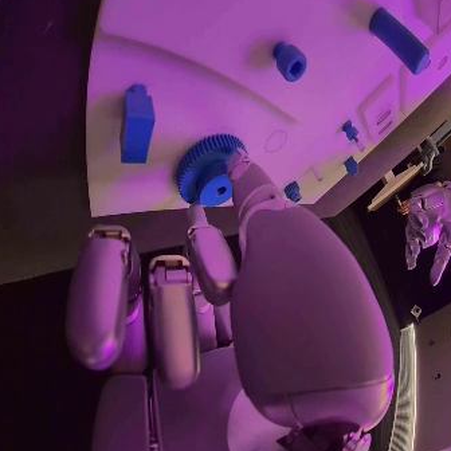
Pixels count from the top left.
What is the real-world size of the small blue block at (x=138, y=118) at its longest (millimeters)? Number only.
30
